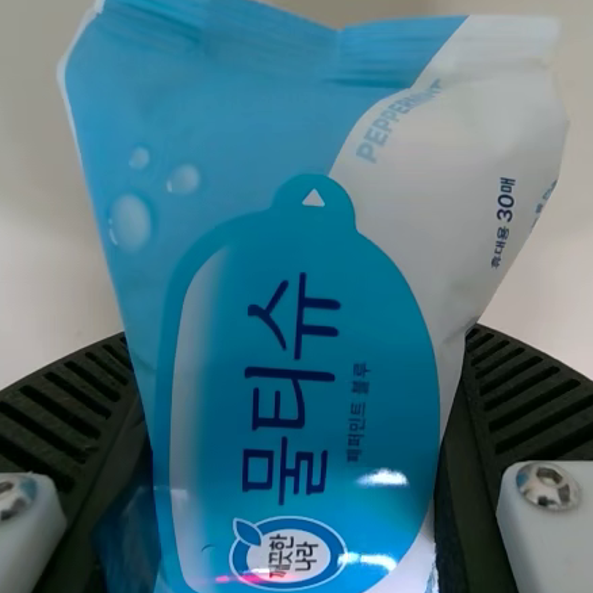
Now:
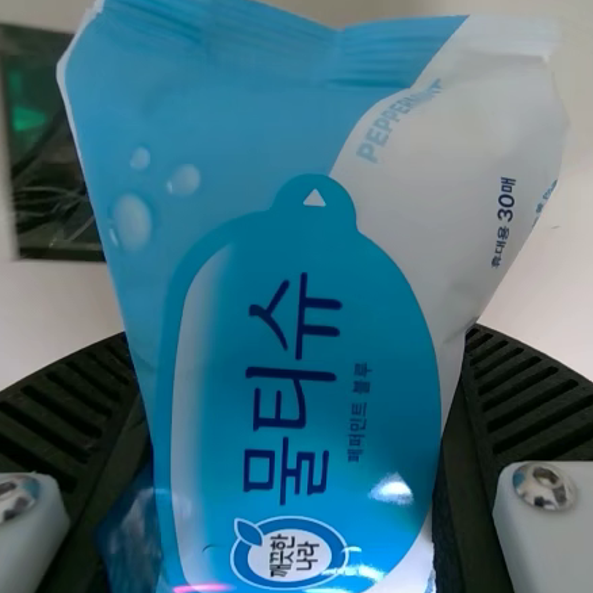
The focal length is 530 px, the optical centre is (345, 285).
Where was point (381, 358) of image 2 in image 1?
moved
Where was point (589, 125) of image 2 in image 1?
out of view
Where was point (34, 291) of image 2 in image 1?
hidden
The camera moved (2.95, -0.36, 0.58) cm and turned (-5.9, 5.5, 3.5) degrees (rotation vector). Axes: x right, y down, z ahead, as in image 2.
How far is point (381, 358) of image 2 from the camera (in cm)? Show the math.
Match in image 1: it moved, so can't triangulate
Depth: about 8.4 cm
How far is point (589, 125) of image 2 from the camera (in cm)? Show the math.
Match in image 1: out of view, so can't triangulate
Depth: about 15.9 cm
